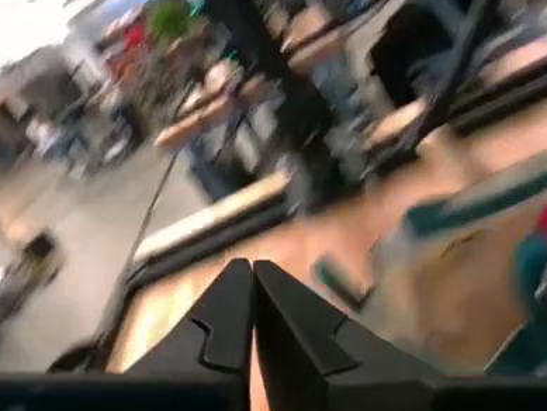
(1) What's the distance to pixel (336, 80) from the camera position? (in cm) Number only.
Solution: 175.3
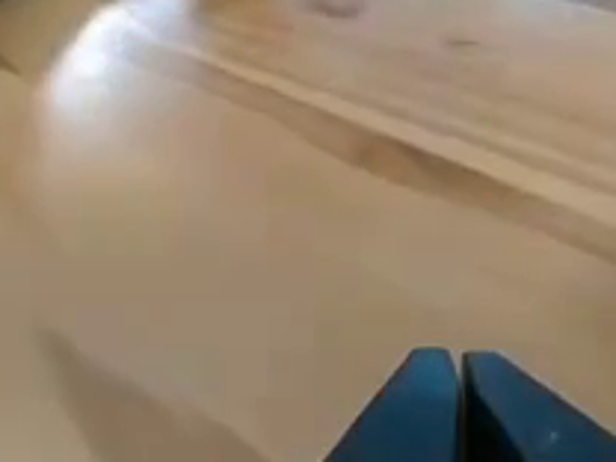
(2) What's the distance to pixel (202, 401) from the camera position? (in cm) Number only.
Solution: 20.6
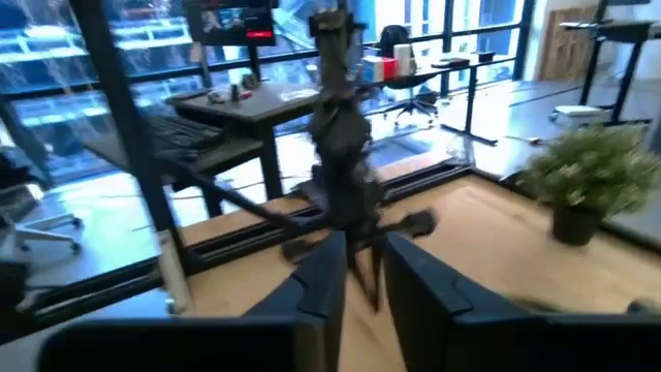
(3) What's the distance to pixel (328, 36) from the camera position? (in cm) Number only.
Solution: 50.0
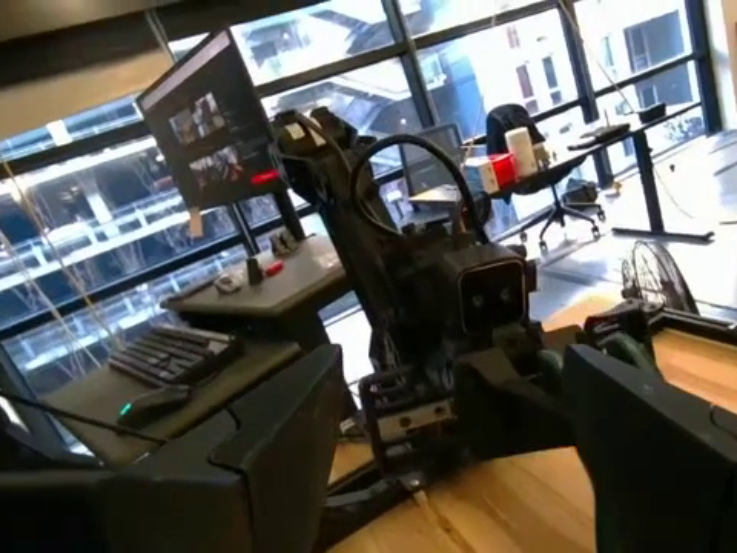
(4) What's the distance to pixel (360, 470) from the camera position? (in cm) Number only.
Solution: 60.4
